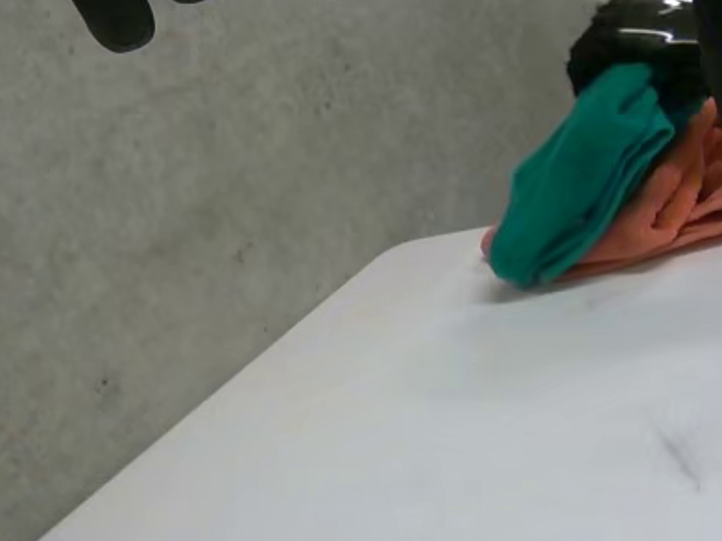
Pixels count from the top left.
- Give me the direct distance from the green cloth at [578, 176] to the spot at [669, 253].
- Roughly 10.6 centimeters
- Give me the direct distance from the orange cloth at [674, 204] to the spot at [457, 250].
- Roughly 30.7 centimeters
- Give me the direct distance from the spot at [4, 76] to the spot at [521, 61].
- Roughly 95.8 centimeters
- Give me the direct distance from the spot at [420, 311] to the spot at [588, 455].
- Roughly 32.9 centimeters
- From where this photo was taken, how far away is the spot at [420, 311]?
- Roughly 73.5 centimeters
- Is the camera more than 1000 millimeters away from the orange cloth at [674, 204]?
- Nope
